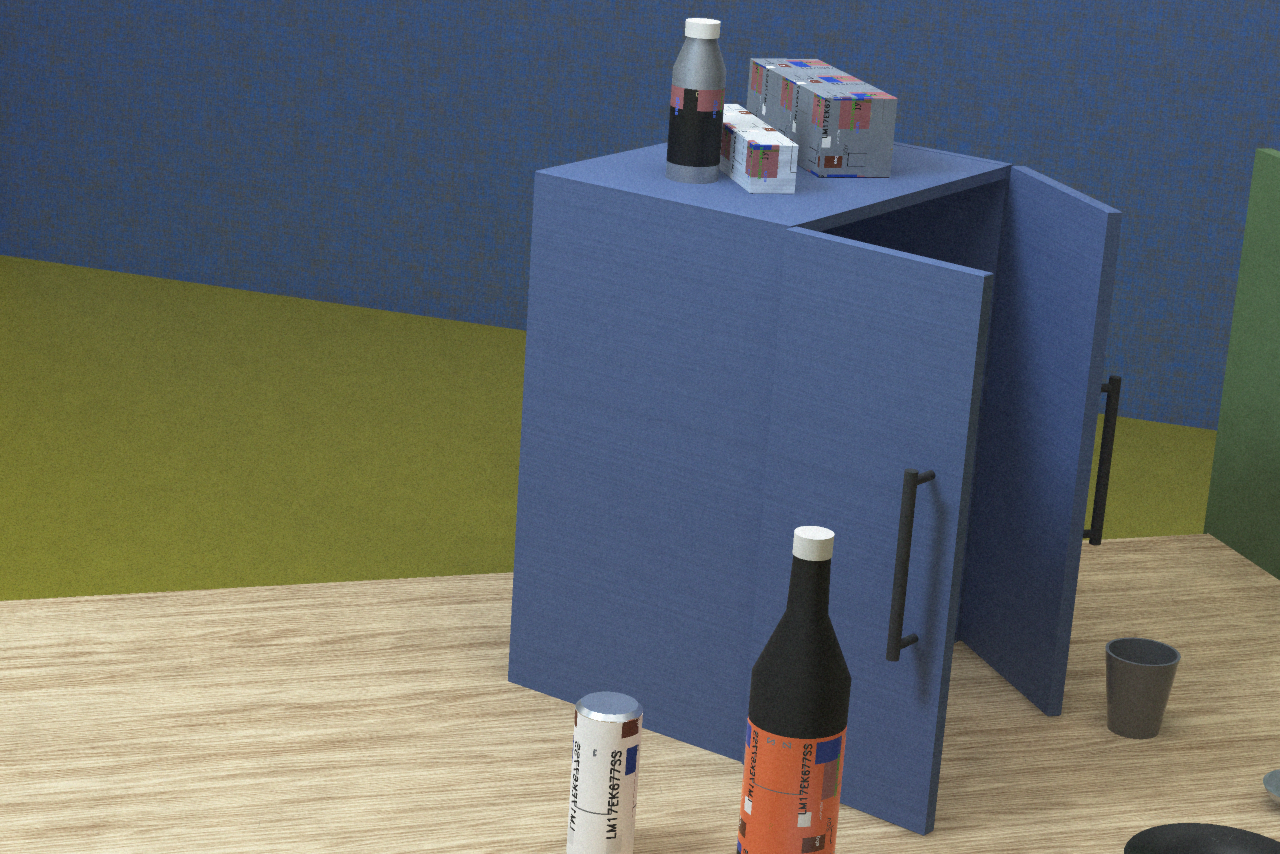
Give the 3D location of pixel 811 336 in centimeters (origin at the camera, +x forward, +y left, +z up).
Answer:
(211.9, -14.0, 7.4)

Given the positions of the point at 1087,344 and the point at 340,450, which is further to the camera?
the point at 340,450

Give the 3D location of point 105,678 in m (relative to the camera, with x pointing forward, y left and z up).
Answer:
(2.349, 0.483, -0.227)

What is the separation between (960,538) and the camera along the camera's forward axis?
2.072 metres

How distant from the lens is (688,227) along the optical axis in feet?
7.151

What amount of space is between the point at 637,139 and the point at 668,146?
3405 millimetres

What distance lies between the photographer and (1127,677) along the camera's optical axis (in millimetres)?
2348

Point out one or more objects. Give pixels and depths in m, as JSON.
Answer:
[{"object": "cup", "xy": [1138, 685], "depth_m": 2.346}]

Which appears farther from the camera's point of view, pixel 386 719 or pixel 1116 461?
pixel 1116 461

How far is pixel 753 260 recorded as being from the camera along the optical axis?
214.9 cm

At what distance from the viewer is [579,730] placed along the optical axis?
2.025 metres

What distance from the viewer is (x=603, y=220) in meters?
2.229

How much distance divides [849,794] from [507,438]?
2.941 metres

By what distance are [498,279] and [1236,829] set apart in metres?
3.826

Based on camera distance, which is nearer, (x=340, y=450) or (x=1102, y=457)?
(x=1102, y=457)

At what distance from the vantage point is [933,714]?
6.935 feet

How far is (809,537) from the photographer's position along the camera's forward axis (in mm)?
1933

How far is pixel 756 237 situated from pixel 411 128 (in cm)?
373.8
